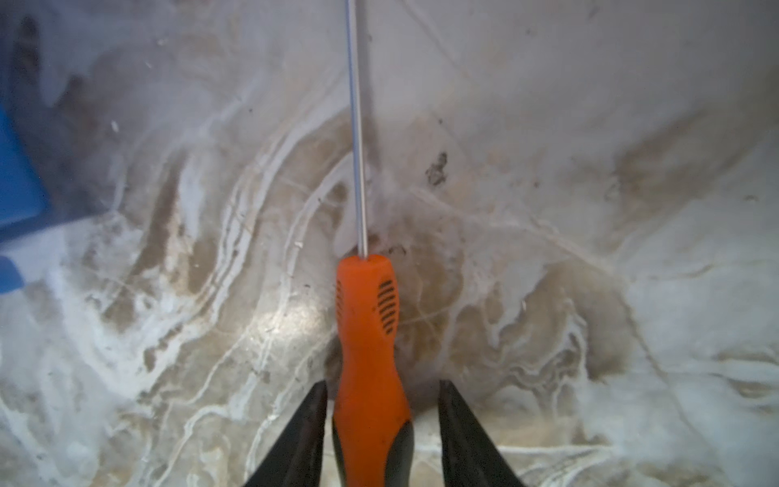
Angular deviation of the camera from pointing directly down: 16°
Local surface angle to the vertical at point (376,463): 75°
